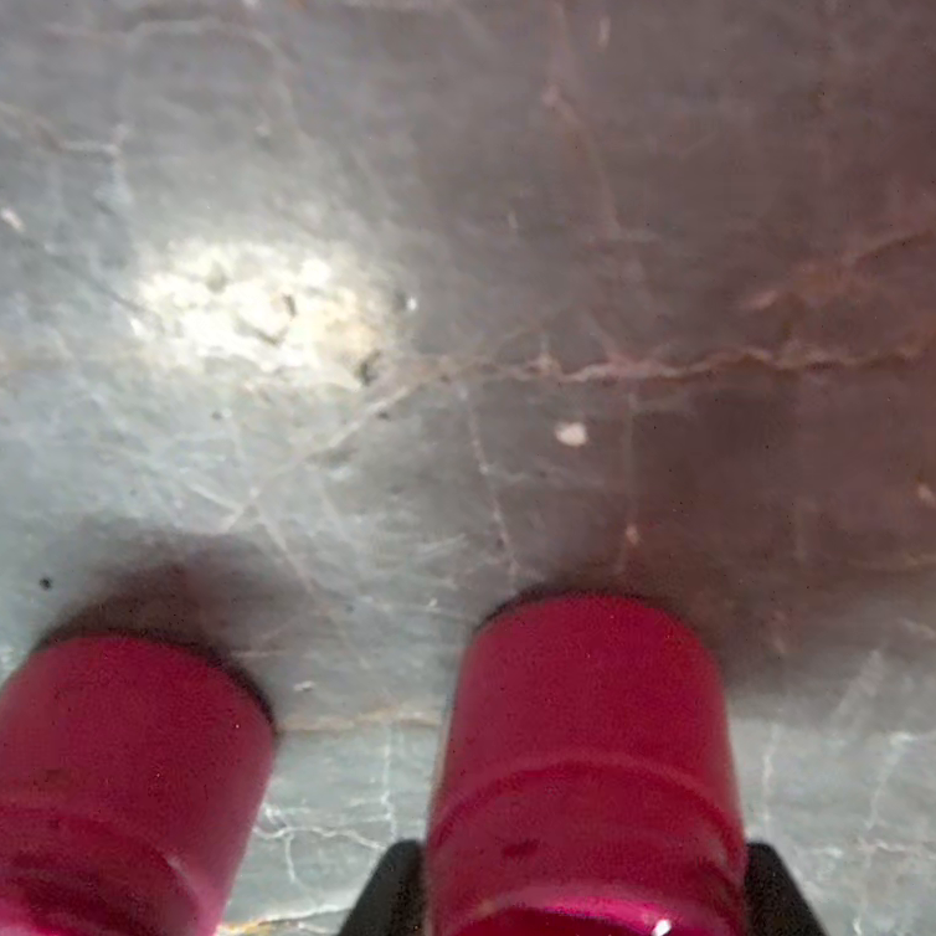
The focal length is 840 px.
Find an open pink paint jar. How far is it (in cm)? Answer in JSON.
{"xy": [580, 726], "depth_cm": 8.3}
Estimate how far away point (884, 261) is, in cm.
7.6
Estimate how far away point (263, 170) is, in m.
0.07
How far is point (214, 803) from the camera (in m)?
0.09
